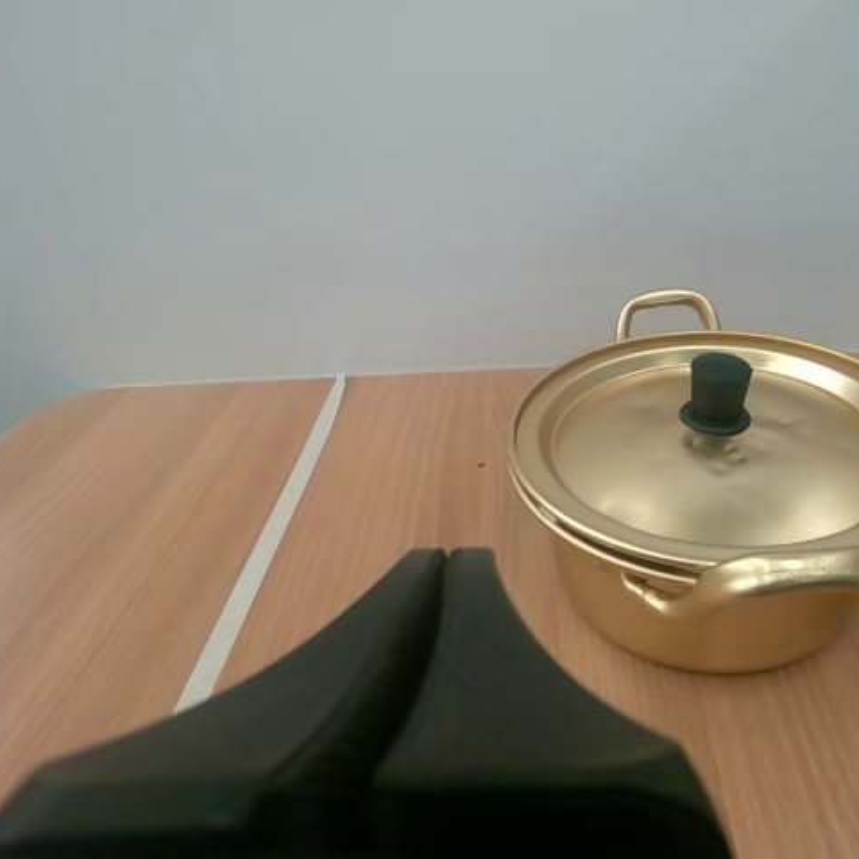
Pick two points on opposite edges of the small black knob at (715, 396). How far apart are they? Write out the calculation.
True span ≈ 3.2 cm
Edges: (715, 353), (715, 435)
Span in pixels = 435 - 353 = 82 px
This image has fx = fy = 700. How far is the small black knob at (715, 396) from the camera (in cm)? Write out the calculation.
Depth = focal length * true span / span in pixels = 700 * 3.2 / 82 = 27.3 cm
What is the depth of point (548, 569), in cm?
32.4
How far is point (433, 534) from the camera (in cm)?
35.0
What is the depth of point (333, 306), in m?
0.471
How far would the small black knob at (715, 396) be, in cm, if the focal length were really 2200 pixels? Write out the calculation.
Depth = focal length * true span / span in pixels = 2200 * 3.2 / 82 = 85.9 cm
